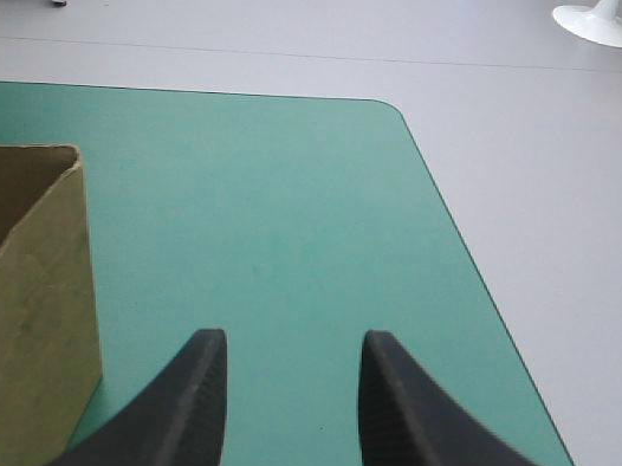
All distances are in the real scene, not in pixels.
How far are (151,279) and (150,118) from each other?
0.726 ft

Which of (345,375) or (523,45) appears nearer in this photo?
(345,375)

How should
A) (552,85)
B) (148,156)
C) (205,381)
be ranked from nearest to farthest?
1. (205,381)
2. (148,156)
3. (552,85)

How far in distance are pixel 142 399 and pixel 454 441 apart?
45 millimetres

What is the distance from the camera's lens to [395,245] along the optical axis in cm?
52.3

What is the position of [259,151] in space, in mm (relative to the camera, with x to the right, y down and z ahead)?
(-52, -82, 588)

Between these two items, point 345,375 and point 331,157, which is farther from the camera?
point 331,157

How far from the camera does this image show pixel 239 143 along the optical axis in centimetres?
59.4

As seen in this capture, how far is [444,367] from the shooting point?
43.6 centimetres

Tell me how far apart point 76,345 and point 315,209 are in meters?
0.269

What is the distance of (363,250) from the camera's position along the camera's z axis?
0.511m

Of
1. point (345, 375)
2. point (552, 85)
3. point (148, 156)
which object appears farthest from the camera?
point (552, 85)

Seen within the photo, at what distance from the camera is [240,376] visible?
0.401 meters

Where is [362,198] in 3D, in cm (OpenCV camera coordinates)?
(4.9, -3.4, 56.3)

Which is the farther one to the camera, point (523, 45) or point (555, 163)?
point (523, 45)

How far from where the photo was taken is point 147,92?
0.633 metres

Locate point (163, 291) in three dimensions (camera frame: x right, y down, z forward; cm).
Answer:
(-11.2, 4.4, 44.1)

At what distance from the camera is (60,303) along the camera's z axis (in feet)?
0.931

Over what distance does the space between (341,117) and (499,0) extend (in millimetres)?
526

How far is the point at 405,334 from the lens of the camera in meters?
0.453

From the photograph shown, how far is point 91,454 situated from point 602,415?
17.14 inches

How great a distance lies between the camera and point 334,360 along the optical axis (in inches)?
16.69

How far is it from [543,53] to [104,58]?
0.621m
